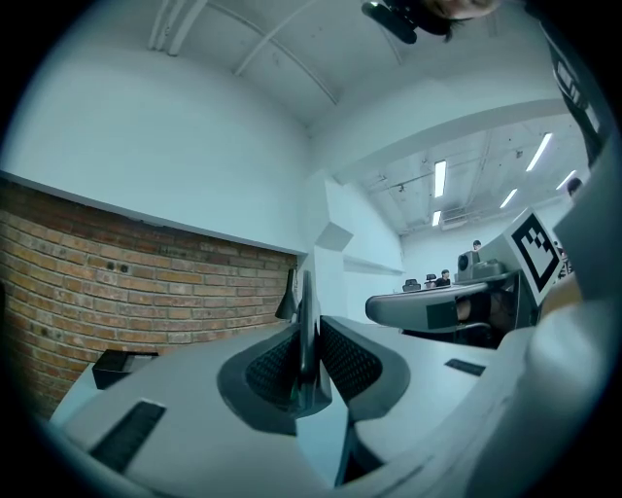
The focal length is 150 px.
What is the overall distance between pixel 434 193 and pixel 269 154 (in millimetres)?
3430

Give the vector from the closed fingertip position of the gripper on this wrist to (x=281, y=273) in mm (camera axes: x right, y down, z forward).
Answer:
(-225, 142, 906)

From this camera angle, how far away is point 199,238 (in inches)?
25.70

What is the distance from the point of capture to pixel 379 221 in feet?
10.408

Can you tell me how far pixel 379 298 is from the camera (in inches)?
4.53

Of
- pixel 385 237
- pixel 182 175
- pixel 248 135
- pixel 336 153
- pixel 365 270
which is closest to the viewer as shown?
pixel 182 175

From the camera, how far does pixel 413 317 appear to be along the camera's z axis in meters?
0.092

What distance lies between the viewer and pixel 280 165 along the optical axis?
1.047m

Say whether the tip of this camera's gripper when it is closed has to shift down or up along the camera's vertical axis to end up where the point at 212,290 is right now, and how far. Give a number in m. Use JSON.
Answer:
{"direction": "down", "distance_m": 0.173}

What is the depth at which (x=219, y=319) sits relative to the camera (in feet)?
2.089

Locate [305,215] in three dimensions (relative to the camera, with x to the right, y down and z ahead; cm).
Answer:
(-5.0, -24.7, 115.3)

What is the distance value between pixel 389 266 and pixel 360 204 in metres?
1.557

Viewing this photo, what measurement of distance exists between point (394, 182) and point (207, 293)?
11.050 feet

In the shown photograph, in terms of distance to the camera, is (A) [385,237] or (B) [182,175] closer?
(B) [182,175]

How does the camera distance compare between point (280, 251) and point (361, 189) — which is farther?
point (361, 189)

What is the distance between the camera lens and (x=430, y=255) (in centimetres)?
437.6

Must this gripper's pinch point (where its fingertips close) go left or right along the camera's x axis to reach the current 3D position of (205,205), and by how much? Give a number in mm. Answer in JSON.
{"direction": "left", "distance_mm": 508}

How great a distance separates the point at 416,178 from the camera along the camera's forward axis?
8.118ft

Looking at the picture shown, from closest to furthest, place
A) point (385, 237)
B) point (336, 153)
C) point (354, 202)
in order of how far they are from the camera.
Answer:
1. point (336, 153)
2. point (354, 202)
3. point (385, 237)

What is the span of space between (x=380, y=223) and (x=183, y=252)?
3453 mm

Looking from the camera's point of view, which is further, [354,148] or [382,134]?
[354,148]

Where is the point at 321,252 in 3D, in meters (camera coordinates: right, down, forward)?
(0.071, 0.047, 1.119)

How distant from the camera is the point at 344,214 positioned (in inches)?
47.92

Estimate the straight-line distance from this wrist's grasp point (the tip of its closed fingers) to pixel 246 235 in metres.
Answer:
0.723

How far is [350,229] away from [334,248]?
0.217 meters

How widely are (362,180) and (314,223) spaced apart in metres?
2.098

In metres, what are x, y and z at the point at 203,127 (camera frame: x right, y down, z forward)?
(-0.634, -0.694, 0.597)
